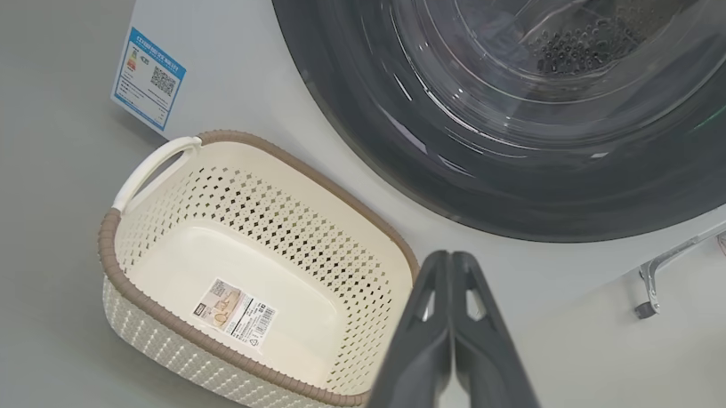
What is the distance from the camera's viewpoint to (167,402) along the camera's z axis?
464 millimetres

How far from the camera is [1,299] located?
415mm

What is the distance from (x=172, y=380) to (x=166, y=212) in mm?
176

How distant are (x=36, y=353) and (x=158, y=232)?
0.494 ft

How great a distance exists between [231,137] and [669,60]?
44.8 cm

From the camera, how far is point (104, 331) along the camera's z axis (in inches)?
17.98

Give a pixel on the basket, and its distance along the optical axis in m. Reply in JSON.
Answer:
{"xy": [166, 228], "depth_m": 0.523}

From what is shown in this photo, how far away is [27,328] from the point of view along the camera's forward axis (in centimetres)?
41.8

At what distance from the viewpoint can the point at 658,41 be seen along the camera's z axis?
1.117ft

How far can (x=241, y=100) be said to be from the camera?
0.516 meters

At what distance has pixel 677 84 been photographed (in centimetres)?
33.7

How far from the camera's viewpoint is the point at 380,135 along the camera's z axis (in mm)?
452

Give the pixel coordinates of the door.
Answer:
[602, 51]

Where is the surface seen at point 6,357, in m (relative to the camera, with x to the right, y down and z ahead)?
(-0.292, 0.128, 0.400)

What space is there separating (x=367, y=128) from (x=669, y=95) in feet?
0.937

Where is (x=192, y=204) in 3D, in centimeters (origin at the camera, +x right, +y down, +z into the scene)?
(-19.3, 0.0, 54.5)
